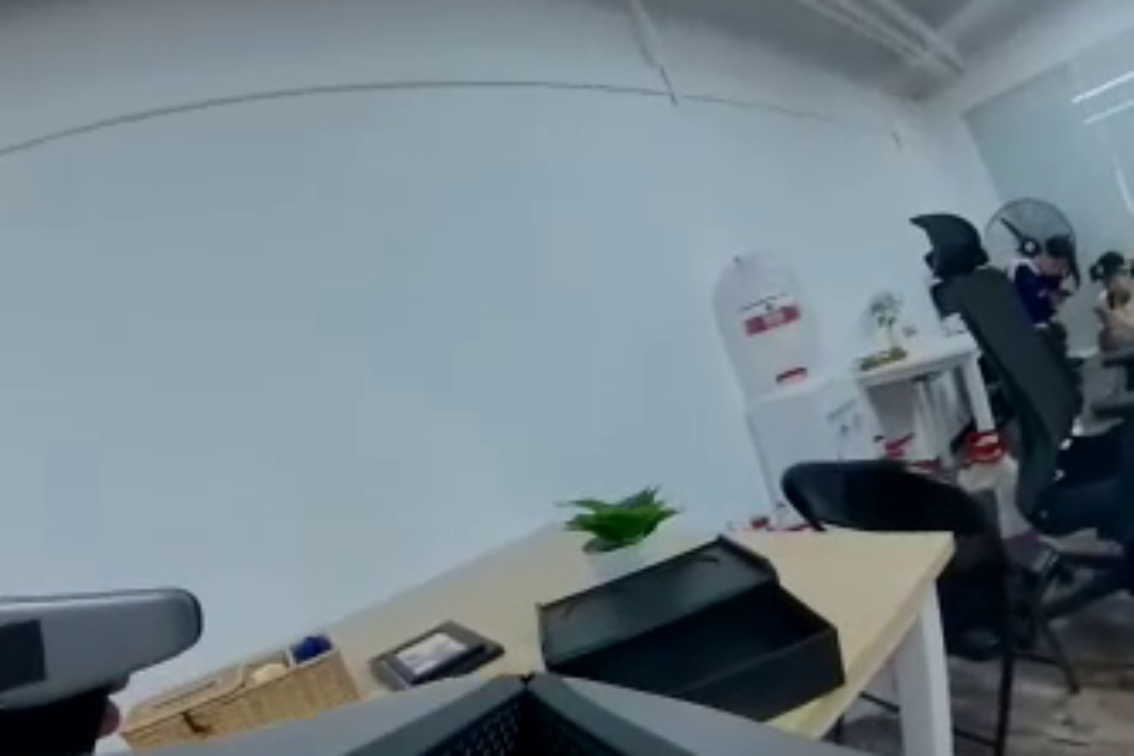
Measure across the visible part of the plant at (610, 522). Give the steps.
True size: about 13.8 cm
Endpoints: (571, 529), (675, 512)
Size in the image = sqrt((675 - 571)^2 + (529 - 512)^2) = 105 px
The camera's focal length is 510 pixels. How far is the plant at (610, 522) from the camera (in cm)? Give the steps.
Distance from the camera = focal length * true size / size in the image = 510 * 13.8 / 105 = 67.0 cm
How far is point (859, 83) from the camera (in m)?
2.984
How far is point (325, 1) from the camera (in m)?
1.301
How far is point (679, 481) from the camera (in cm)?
160.3
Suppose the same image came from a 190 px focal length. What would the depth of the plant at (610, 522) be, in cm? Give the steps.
Distance from the camera = focal length * true size / size in the image = 190 * 13.8 / 105 = 25.0 cm
